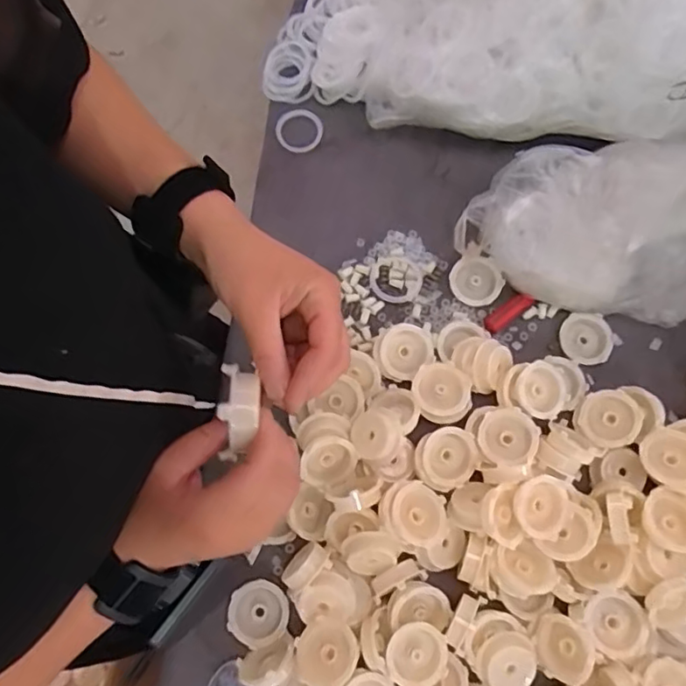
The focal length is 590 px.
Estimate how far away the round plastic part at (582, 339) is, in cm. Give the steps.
Endpoints: (558, 339), (613, 339)
Actual span ≈ 5.8 cm
Apparent span = 613 - 558 = 55 px
Distance from the camera = focal length × actual span / apparent span = 590 × 5.8 / 55 = 62.2 cm
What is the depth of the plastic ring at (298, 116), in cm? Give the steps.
Endpoints: (274, 130), (323, 130)
Actual span ≈ 5.6 cm
Apparent span = 323 - 274 = 49 px
Distance from the camera = focal length × actual span / apparent span = 590 × 5.6 / 49 = 67.4 cm
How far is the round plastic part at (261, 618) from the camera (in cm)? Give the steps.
Endpoints: (257, 579), (256, 650)
Actual span ≈ 6.5 cm
Apparent span = √((257 - 256)² + (650 - 579)²) = 71 px
Distance from the camera = focal length × actual span / apparent span = 590 × 6.5 / 71 = 54.0 cm
